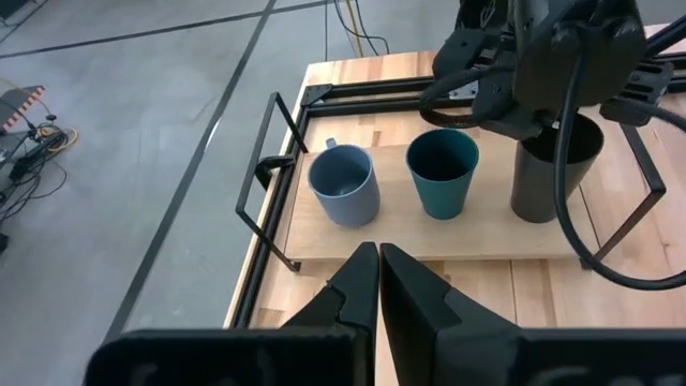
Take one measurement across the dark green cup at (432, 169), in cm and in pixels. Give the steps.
True size ≈ 7.8 cm
Edge pixels: (406, 161), (469, 181)
Size in the image = √((469 − 406)² + (181 − 161)²) = 66 px
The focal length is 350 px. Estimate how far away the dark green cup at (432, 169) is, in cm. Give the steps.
Distance = focal length × true size / size in the image = 350 × 7.8 / 66 = 41.4 cm
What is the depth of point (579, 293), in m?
0.423
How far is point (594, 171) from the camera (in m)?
0.509
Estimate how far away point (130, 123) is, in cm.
246.6
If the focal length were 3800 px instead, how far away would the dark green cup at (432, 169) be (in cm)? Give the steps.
Distance = focal length × true size / size in the image = 3800 × 7.8 / 66 = 449.1 cm
